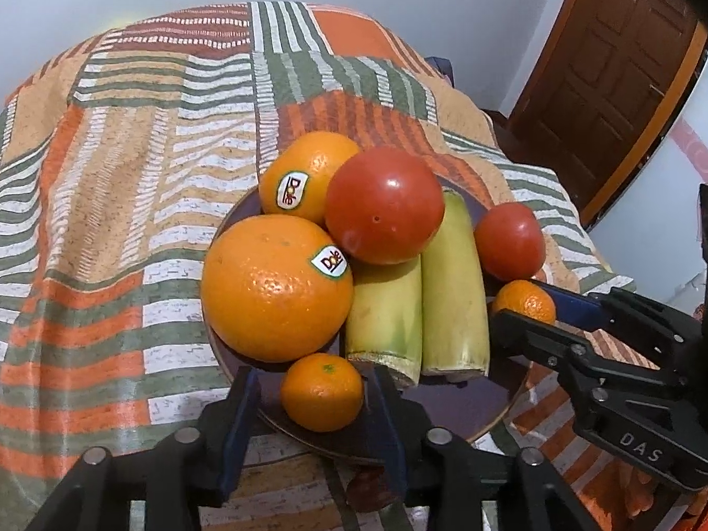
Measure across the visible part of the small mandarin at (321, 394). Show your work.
Physical size ≈ 3.3 cm
Opposite edges: (313, 431), (331, 354)
Size in the image = √((331 − 313)² + (431 − 354)²) = 79 px
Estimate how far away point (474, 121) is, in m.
0.365
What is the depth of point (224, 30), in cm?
31.4
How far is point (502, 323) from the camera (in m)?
0.134
